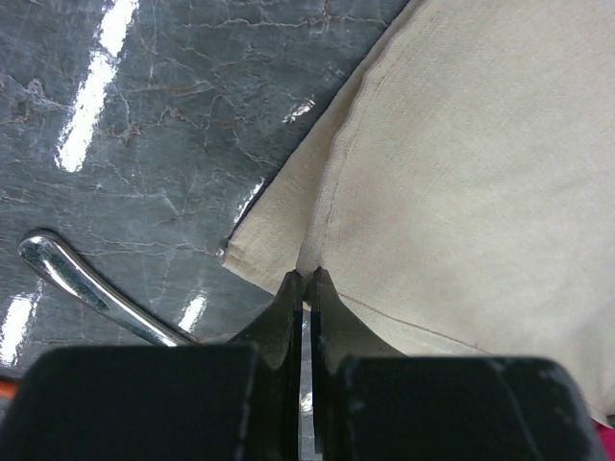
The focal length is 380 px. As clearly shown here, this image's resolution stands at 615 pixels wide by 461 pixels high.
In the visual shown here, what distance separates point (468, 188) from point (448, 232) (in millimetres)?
29

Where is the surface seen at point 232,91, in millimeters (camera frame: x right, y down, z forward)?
(-33, -57, 153)

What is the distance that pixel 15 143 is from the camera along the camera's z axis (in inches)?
5.60

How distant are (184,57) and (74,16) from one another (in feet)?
0.119

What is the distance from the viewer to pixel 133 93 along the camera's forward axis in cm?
14.4

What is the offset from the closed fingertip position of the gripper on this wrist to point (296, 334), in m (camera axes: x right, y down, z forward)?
(-0.002, 0.005, -0.063)

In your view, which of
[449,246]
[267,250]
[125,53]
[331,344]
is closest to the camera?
[331,344]

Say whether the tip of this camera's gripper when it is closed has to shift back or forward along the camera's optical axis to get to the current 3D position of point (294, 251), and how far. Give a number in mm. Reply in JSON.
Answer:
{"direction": "forward", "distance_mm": 56}

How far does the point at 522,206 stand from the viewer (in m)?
0.228

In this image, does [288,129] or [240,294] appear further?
[240,294]

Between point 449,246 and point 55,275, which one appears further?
point 449,246

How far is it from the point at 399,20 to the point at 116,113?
11.9 centimetres

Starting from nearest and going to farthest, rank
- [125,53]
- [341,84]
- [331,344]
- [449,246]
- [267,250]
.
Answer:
1. [331,344]
2. [125,53]
3. [341,84]
4. [267,250]
5. [449,246]

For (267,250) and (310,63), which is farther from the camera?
(267,250)

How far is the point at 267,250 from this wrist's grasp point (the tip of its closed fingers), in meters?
0.057

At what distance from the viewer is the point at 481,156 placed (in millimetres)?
200

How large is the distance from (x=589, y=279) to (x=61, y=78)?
354mm

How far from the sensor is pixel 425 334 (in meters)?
0.263

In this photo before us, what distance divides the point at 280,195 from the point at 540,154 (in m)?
0.149

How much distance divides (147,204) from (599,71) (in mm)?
233

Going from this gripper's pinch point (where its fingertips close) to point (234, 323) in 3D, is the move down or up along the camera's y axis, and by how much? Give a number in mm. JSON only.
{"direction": "down", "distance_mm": 36}

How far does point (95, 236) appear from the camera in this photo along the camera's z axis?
17.2cm

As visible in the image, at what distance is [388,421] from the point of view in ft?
0.098

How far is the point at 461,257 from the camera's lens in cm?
23.6

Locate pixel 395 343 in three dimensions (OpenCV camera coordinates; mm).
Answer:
(56, 76, 257)

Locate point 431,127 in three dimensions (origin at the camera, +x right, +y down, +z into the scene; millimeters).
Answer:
(58, -51, 184)

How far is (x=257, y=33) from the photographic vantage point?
0.470ft
